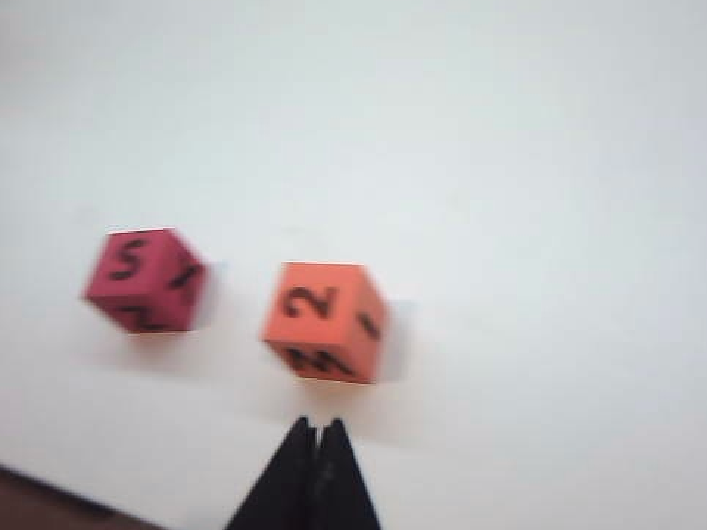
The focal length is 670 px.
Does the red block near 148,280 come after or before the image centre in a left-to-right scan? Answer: Before
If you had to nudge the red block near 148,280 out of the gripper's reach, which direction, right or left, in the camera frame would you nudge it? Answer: Left
